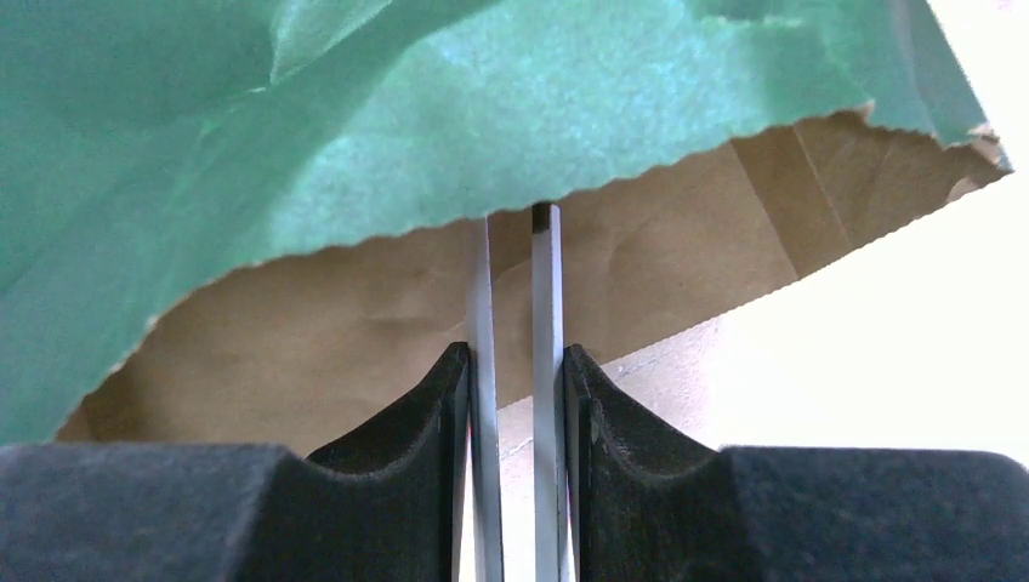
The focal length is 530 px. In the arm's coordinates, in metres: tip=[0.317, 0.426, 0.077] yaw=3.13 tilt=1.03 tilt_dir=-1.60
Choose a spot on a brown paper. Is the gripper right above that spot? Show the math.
Brown paper: pixel (297, 344)
Going straight down, the gripper lands at: (517, 357)
Offset right in the image ≈ -0.083 m
Offset up in the image ≈ 0.005 m
Image right, in the arm's axes = (cos(yaw), sin(yaw)) = (cos(3.13), sin(3.13)) = (-1.000, 0.012)
Image up, in the arm's axes = (-sin(yaw), cos(yaw)) = (-0.012, -1.000)
Move = offset right × image right + offset up × image up = -0.083 × (-1.000, 0.012) + 0.005 × (-0.012, -1.000) = (0.083, -0.006) m
New position = tip + move = (0.317, 0.426) + (0.083, -0.006) = (0.400, 0.420) m
Distance to move = √(0.083² + (-0.006)²) = 0.083 m
Lined up (within 0.02 m)? 0.083 ≥ 0.02, so no
